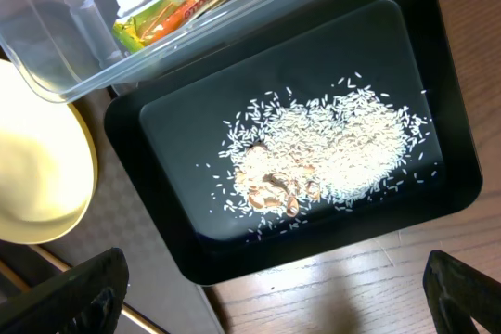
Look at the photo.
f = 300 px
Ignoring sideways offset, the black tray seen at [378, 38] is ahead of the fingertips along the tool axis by 0.194 metres.
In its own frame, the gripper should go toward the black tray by 0.086 metres right and 0.064 metres up.
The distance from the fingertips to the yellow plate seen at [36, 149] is 0.321 metres.
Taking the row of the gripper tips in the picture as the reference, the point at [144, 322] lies below it.
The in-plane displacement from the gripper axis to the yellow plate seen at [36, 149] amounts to 0.240 metres left and 0.040 metres down.
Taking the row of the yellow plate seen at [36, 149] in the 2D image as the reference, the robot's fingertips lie below it.
